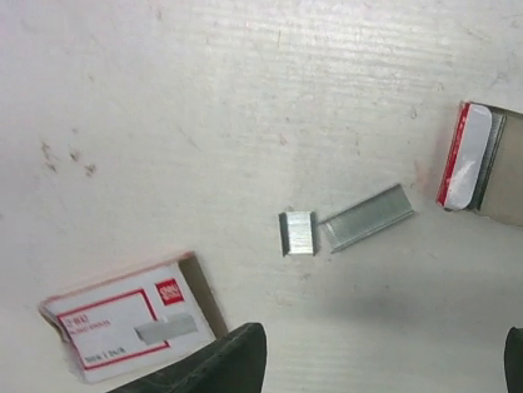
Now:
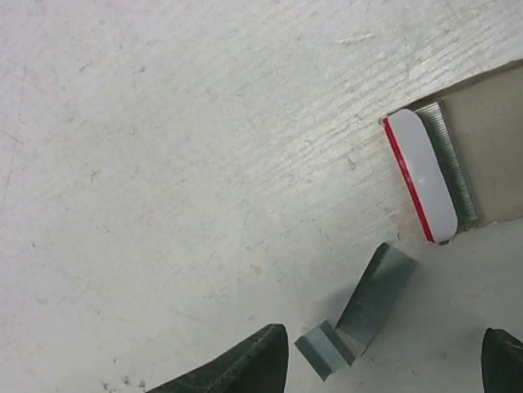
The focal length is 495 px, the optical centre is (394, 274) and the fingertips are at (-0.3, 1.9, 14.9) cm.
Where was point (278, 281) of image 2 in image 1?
[294, 159]
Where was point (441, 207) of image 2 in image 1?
[466, 185]
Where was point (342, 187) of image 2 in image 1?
[396, 125]
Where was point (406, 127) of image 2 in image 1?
[478, 119]
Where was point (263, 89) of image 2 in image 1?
[387, 14]
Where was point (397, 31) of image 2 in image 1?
[506, 51]
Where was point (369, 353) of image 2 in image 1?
[332, 255]
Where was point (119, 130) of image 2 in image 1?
out of view
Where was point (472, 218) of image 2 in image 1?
[473, 205]
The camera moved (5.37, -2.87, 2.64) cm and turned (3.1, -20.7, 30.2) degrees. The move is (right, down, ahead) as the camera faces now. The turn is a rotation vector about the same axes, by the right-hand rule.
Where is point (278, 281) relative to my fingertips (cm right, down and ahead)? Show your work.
Match in image 1: (294, 159)
Lens distortion: small
Without the rotation = (294, 159) rotated by (-3.1, 20.7, -30.2) degrees = (431, 206)
Parallax in x = 431 - 278 = 153 px
Pixels from centre = 431 - 394 = 37 px
Depth = (focal length * move right - pixels from centre * move ahead) / parallax = (495 * 5.37 - 37 * 2.64) / 153 = (2658.15 - 97.68) / 153 = 2560.47 / 153 = 16.7 cm
Right of the camera = (x - centre x) * depth / focal length = (278 - 394) * 16.7 / 495 = -3.9 cm
Down from the camera = (y - centre y) * depth / focal length = (281 - 274) * 16.7 / 495 = 0.2 cm
Offset = (right, down, depth) - fingertips = (-3.9, 0.2, 16.7) - (-0.3, 1.9, 14.9) = (-3.6, -1.7, 1.8) cm
Between the fingers? no
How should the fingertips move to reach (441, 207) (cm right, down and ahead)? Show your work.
Match in image 1: (466, 185)
Lens distortion: small
Without the rotation = (466, 185) rotated by (-3.1, 20.7, -30.2) degrees = (600, 128)
Parallax in x = 600 - 441 = 159 px
Pixels from centre = 600 - 394 = 206 px
Depth = (focal length * move right - pixels from centre * move ahead) / parallax = (495 * 5.37 - 206 * 2.64) / 159 = (2658.15 - 543.84) / 159 = 2114.31 / 159 = 13.3 cm
Right of the camera = (x - centre x) * depth / focal length = (441 - 394) * 13.3 / 495 = 1.3 cm
Down from the camera = (y - centre y) * depth / focal length = (207 - 274) * 13.3 / 495 = -1.8 cm
Offset = (right, down, depth) - fingertips = (1.3, -1.8, 13.3) - (-0.3, 1.9, 14.9) = (1.6, -3.7, -1.6) cm
Between the fingers? no
